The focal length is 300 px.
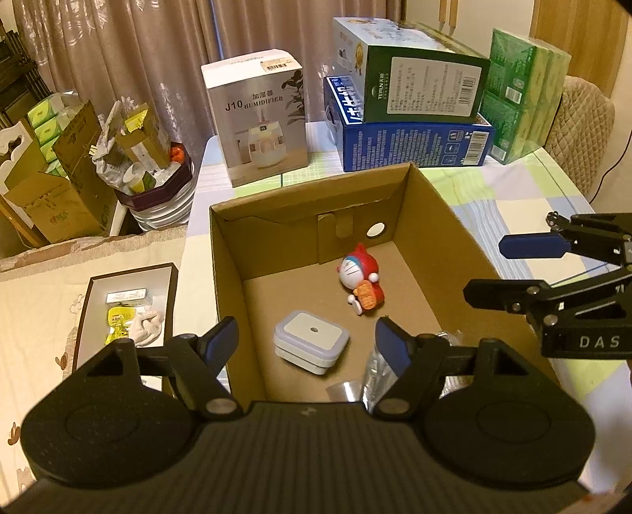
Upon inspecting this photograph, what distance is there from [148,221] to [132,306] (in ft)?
1.315

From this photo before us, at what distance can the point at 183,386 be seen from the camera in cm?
6.9

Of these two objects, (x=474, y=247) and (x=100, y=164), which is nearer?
(x=474, y=247)

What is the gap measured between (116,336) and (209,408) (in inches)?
27.87

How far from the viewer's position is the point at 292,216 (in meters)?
0.294

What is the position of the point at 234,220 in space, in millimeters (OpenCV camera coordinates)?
(-71, -28, 277)

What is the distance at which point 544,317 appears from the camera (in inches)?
4.05

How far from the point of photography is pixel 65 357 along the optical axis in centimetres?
55.6

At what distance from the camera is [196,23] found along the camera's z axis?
3.053ft

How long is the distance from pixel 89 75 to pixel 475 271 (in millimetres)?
1690

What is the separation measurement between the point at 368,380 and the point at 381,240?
0.211 m

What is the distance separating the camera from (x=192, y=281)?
1.193 feet

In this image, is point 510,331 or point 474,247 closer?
point 510,331

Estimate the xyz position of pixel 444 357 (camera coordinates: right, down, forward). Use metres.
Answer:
(0.044, 0.035, 0.083)

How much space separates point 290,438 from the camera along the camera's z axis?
0.050m

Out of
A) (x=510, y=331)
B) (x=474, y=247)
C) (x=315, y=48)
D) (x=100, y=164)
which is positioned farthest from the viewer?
(x=315, y=48)

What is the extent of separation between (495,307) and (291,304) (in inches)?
9.26

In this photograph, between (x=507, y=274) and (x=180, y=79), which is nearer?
(x=507, y=274)

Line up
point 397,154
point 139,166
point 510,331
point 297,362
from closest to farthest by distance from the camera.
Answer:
1. point 510,331
2. point 297,362
3. point 397,154
4. point 139,166

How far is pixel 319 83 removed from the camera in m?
1.243

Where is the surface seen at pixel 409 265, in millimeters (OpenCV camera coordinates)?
(127, 20, 354)

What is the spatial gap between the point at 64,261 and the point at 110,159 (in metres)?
0.387

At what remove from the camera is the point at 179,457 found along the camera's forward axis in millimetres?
41
